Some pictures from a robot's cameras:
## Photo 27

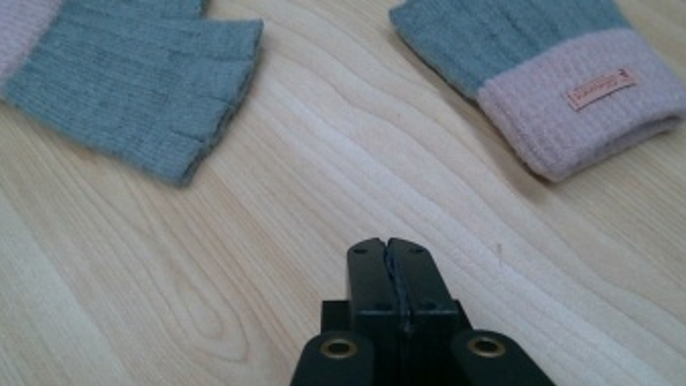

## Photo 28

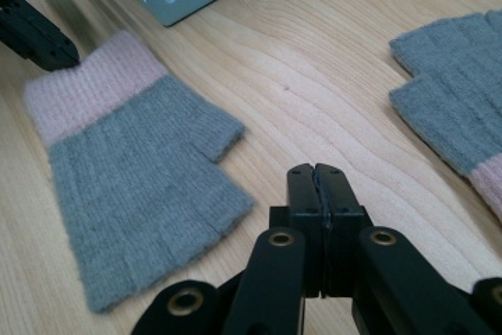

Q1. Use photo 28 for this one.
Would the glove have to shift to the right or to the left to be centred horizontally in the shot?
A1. Right.

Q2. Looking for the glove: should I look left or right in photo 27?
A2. Right.

